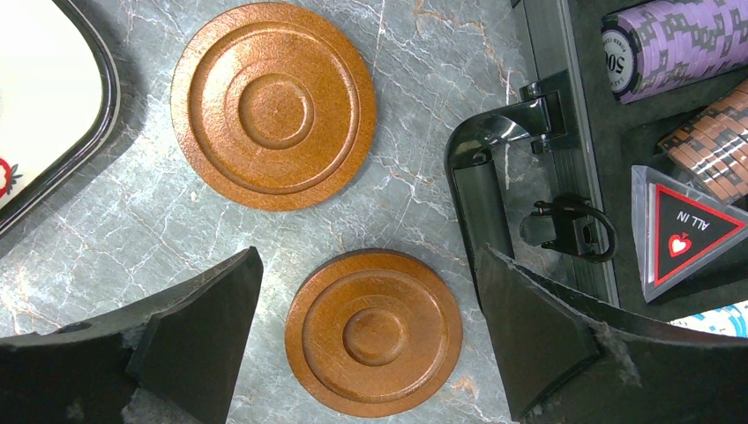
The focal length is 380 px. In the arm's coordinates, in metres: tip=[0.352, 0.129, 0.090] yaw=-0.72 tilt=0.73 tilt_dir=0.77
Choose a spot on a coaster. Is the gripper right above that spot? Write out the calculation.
Coaster: pixel (375, 321)
Where the gripper would land: (359, 219)
Offset right in the picture ≈ 0.009 m
Offset up in the picture ≈ -0.064 m
Picture right, in the arm's axes = (cos(yaw), sin(yaw)) = (cos(-0.72), sin(-0.72)) = (0.752, -0.659)
Picture up, in the arm's axes = (-sin(yaw), cos(yaw)) = (0.659, 0.752)
Move = offset right × picture right + offset up × picture up = 0.009 × (0.752, -0.659) + (-0.064) × (0.659, 0.752) = (-0.035, -0.054) m
New position = tip + move = (0.352, 0.129) + (-0.035, -0.054) = (0.317, 0.075) m
Length of the move = √((-0.035)² + (-0.054)²) = 0.064 m
Lined up (within 0.02 m)? 0.064 ≥ 0.02, so no
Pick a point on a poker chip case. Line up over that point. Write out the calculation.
Poker chip case: pixel (622, 128)
Where the gripper would land: (359, 219)
Offset right in the picture ≈ 0.120 m
Offset up in the picture ≈ 0.051 m
Picture right, in the arm's axes = (cos(yaw), sin(yaw)) = (cos(-0.72), sin(-0.72)) = (0.752, -0.659)
Picture up, in the arm's axes = (-sin(yaw), cos(yaw)) = (0.659, 0.752)
Move = offset right × picture right + offset up × picture up = 0.120 × (0.752, -0.659) + 0.051 × (0.659, 0.752) = (0.124, -0.041) m
New position = tip + move = (0.352, 0.129) + (0.124, -0.041) = (0.476, 0.088) m
Length of the move = √(0.124² + (-0.041)²) = 0.131 m
Already lined up (within 0.02 m)? 0.131 ≥ 0.02, so no
